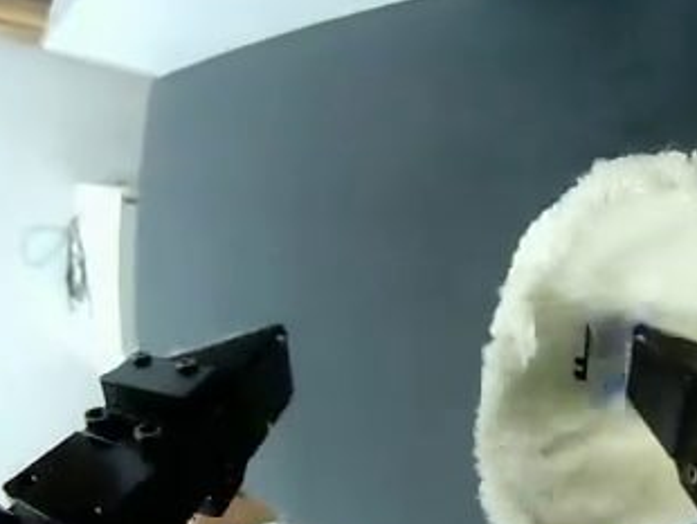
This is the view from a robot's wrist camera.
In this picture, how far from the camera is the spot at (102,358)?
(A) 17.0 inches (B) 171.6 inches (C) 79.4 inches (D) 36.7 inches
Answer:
D
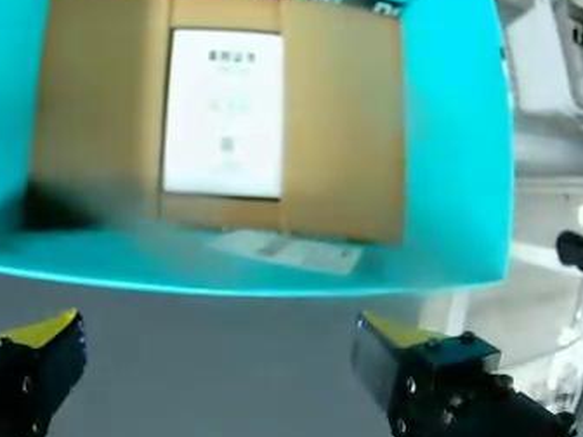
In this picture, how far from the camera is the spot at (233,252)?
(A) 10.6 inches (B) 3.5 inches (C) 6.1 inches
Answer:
A
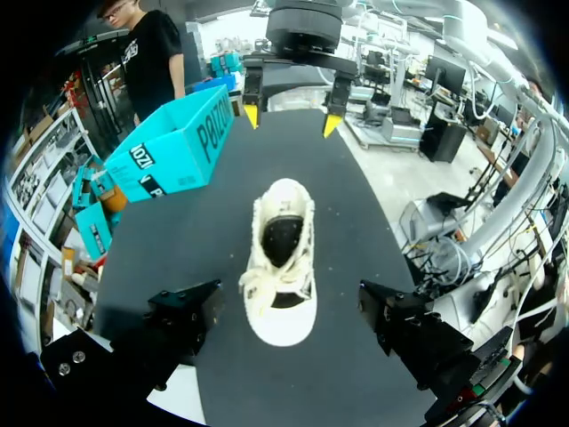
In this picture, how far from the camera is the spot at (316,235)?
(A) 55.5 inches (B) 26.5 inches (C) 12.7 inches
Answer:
C
